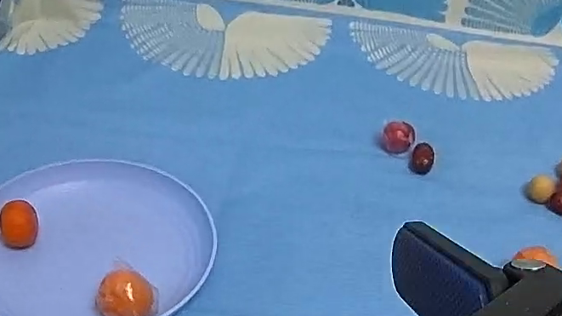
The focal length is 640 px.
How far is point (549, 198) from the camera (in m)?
0.517
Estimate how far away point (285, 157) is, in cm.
60.0
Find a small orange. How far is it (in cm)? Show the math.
Position in the image: (123, 292)
Edge pixels: (96, 298), (155, 298)
Size in pixels = 155 - 96 = 59 px
Real size ≈ 4.1 cm
Distance from the camera = focal length × real size / size in pixels = 640 × 4.1 / 59 = 44.5 cm
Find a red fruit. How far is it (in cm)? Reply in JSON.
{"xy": [397, 135], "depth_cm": 59.1}
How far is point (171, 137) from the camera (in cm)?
63.5
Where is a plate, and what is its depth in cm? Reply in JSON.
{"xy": [105, 215], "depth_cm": 52.1}
